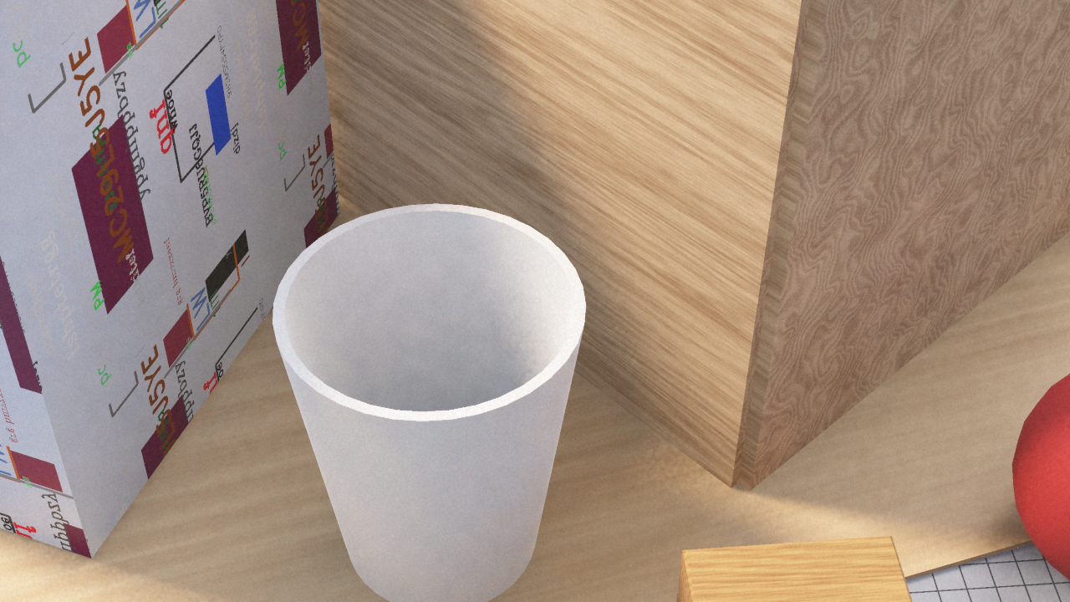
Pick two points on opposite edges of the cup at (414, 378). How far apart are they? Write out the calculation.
Actual size ≈ 11.2 cm
Edge pixels: (368, 585), (453, 205)
Size in pixels = √((453 - 368)² + (585 - 205)²) = 389 px
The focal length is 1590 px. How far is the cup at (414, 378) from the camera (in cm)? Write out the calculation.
Distance from the camera = focal length × actual size / size in pixels = 1590 × 11.2 / 389 = 45.8 cm
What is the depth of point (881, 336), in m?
0.501
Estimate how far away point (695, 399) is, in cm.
48.1
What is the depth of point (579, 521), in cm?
48.1
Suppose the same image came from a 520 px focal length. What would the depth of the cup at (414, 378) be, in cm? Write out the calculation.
Distance from the camera = focal length × actual size / size in pixels = 520 × 11.2 / 389 = 15.0 cm
